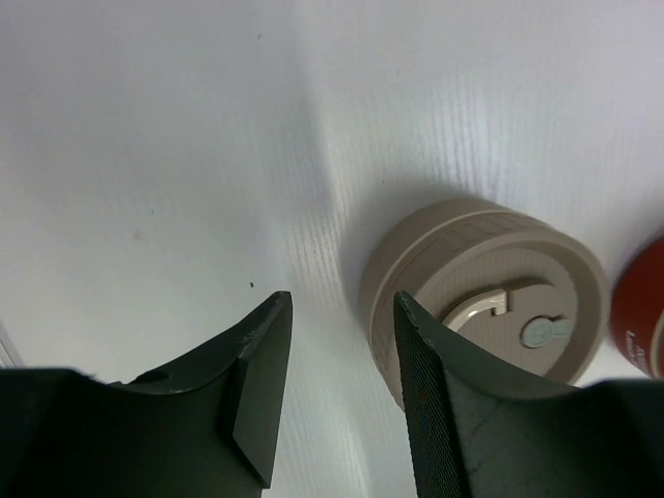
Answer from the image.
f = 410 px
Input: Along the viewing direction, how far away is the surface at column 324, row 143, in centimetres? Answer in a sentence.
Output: The surface at column 324, row 143 has a depth from the camera of 20.5 centimetres.
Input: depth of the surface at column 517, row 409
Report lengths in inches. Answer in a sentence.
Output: From where the picture was taken, the surface at column 517, row 409 is about 1.7 inches away.
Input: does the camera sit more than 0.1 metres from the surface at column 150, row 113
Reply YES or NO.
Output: YES
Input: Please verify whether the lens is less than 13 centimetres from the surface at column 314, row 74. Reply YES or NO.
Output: NO
